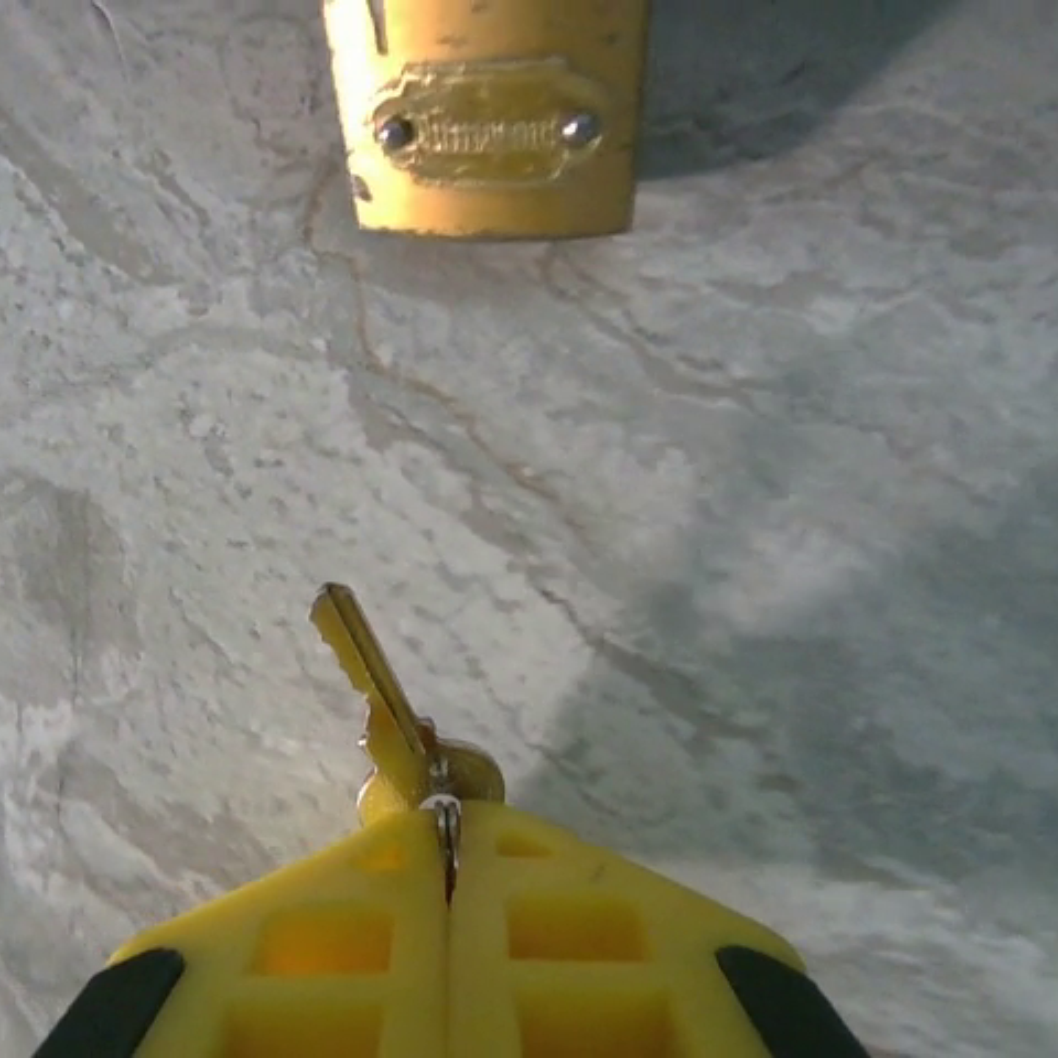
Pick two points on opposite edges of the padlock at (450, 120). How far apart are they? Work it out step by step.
Physical span ≈ 2.8 cm
Edges: (342, 120), (638, 120)
Span in the image = 638 - 342 = 296 px
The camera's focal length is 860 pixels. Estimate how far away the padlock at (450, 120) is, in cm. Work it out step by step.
Distance = focal length · physical span / span in the image = 860 · 2.8 / 296 = 8.1 cm
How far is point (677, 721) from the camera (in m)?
0.095
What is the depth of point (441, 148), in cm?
8.3
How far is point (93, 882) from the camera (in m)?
0.106
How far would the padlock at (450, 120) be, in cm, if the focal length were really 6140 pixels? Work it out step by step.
Distance = focal length · physical span / span in the image = 6140 · 2.8 / 296 = 58.1 cm
